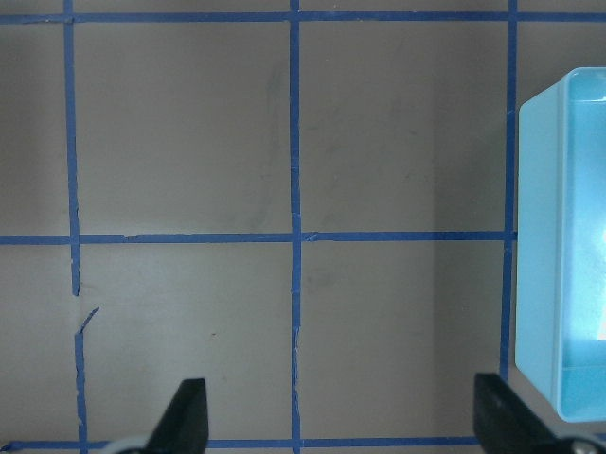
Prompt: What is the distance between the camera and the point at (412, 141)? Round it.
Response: 48 cm

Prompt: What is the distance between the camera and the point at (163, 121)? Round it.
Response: 48 cm

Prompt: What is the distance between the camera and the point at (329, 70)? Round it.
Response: 47 cm

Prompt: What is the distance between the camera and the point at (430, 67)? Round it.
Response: 48 cm

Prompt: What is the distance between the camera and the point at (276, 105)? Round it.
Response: 48 cm

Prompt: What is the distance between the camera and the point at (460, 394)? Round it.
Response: 50 cm

